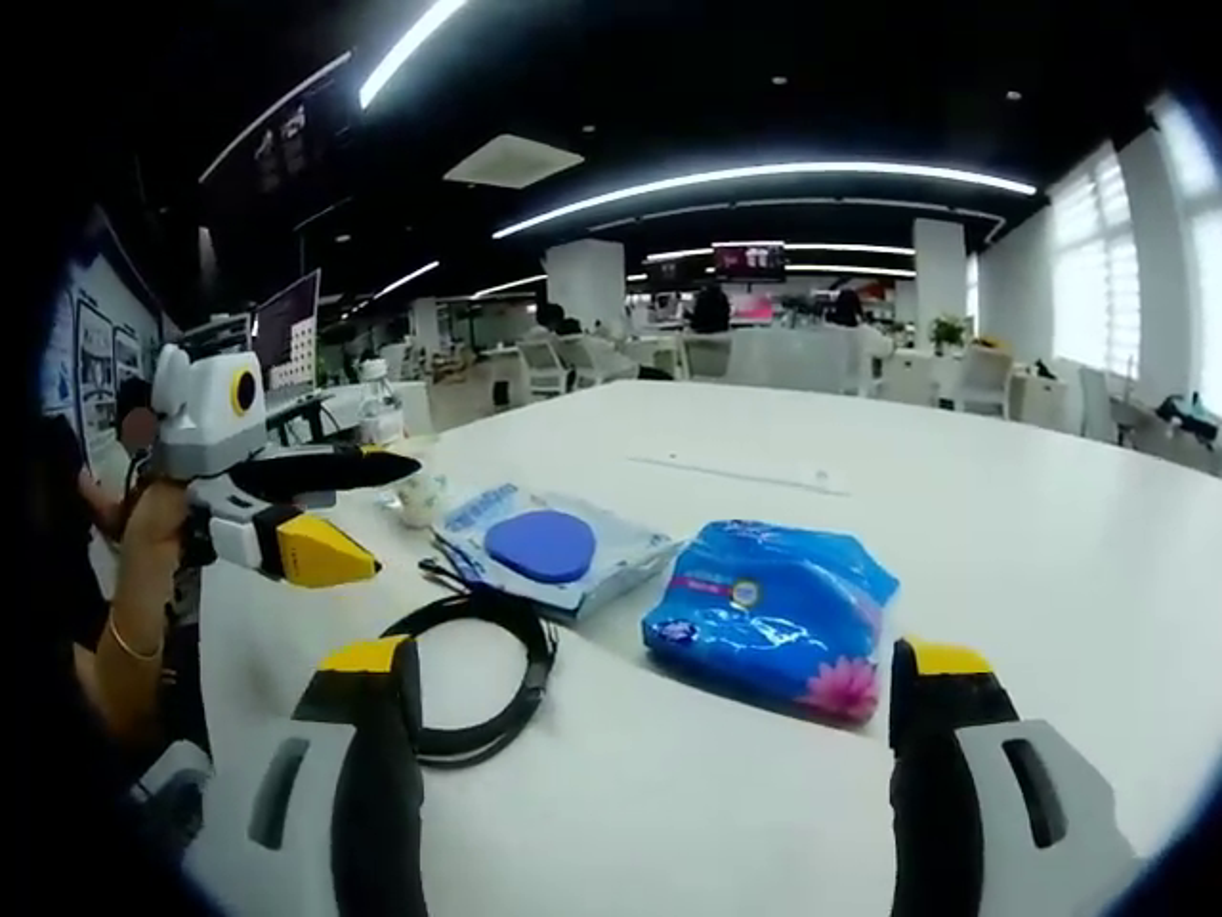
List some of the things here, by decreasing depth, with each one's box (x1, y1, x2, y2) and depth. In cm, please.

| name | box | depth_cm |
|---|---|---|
| white chair | [517, 336, 567, 397] | 363.0 |
| white chair | [556, 334, 640, 390] | 327.2 |
| green potted plant | [930, 315, 966, 355] | 265.3 |
| white chair | [876, 355, 938, 407] | 250.4 |
| white chair | [682, 332, 731, 380] | 232.4 |
| clear plastic bottle | [359, 359, 403, 445] | 39.4 |
| blue oval object | [485, 510, 596, 585] | 31.5 |
| blue and white packet | [433, 481, 680, 619] | 30.4 |
| blue plastic package | [642, 520, 899, 722] | 19.6 |
| coiled black cable | [382, 562, 558, 770] | 14.9 |

